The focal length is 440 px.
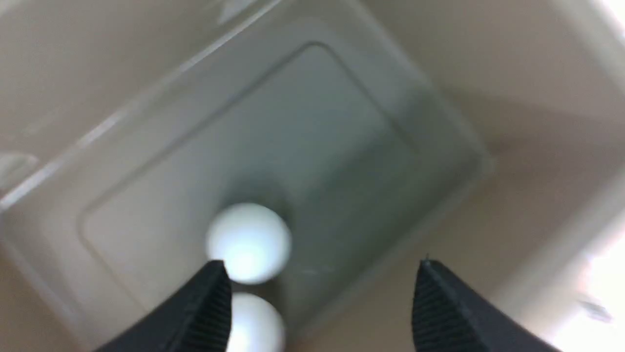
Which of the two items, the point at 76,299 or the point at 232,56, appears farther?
the point at 232,56

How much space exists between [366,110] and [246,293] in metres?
0.131

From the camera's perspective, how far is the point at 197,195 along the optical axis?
25.2cm

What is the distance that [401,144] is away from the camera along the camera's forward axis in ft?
0.901

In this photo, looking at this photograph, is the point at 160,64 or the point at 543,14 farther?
the point at 160,64

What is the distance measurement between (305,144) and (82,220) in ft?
0.429

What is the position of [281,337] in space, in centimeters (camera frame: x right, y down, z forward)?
(-1.7, 8.1, 23.1)

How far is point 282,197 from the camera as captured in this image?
25.9 cm

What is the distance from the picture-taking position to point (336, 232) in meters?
0.262

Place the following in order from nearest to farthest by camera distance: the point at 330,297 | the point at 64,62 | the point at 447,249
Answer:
the point at 64,62, the point at 447,249, the point at 330,297

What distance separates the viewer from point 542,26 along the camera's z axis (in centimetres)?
20.1

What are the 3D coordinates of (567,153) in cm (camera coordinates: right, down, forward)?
(12.5, -1.4, 22.0)

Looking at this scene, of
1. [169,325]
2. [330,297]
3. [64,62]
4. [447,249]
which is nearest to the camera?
[169,325]

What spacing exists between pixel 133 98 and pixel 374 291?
0.173 metres

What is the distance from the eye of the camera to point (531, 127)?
0.773 feet

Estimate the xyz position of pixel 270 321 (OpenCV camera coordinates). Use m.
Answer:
(-0.023, 0.072, 0.226)

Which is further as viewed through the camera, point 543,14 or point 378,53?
point 378,53

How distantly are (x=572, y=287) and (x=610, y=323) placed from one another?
150mm

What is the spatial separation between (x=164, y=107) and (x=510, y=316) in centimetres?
20.6

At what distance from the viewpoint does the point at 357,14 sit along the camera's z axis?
0.277 meters

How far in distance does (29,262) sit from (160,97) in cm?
11.2

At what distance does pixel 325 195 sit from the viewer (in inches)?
10.37

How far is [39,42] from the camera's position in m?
0.177
